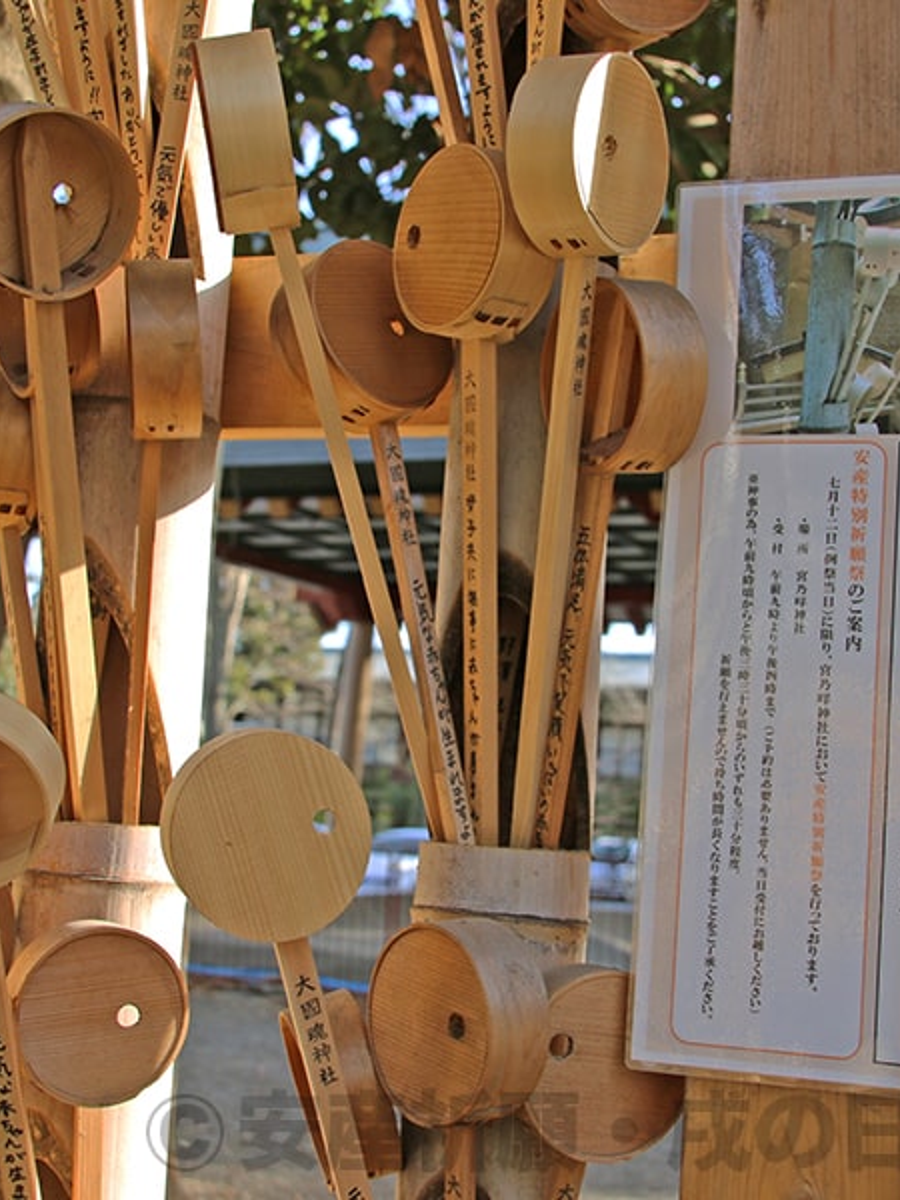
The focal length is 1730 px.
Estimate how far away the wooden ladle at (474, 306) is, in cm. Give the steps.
Edge pixels: (478, 145), (478, 840)
Physical span ≈ 38.8 cm
Span in pixels = 840 − 145 = 695 px
Distance = focal length × physical span / span in pixels = 1730 × 38.8 / 695 = 96.6 cm
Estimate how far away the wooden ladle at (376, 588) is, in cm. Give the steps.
Edge pixels: (285, 224), (456, 843)
Physical span ≈ 37.5 cm
Span in pixels = √((456 − 285)² + (843 − 224)²) = 642 px
Distance = focal length × physical span / span in pixels = 1730 × 37.5 / 642 = 101.1 cm
